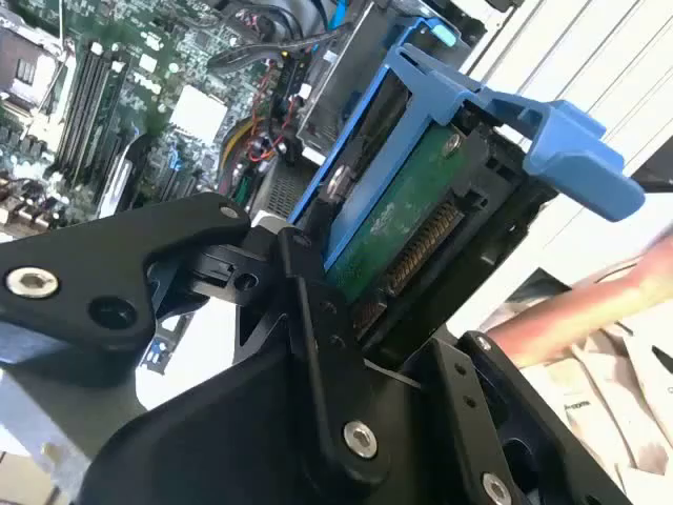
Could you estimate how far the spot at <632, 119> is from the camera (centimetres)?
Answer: 43.2
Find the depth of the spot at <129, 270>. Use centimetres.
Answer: 7.6
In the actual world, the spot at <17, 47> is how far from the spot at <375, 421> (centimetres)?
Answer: 48.6
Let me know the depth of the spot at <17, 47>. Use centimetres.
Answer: 38.3
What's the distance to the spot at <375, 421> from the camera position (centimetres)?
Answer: 7.0
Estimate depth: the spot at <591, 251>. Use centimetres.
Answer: 65.1
